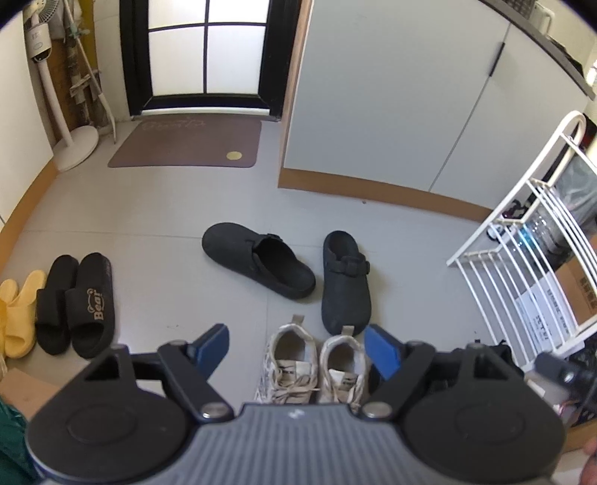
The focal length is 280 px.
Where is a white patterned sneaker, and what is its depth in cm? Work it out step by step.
Position in the image: (289, 374)
Opposite edges: (265, 355), (317, 368)
Size in pixels = √((317 - 265)² + (368 - 355)²) = 54 px
True size ≈ 9.5 cm
Distance from the camera = focal length × true size / size in pixels = 280 × 9.5 / 54 = 49.3 cm
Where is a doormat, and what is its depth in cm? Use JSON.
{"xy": [202, 140], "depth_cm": 96.0}
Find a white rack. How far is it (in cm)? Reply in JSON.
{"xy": [510, 278], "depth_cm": 75.5}
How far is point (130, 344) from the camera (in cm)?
50.9
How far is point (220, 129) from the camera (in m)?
1.019
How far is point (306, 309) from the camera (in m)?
0.632
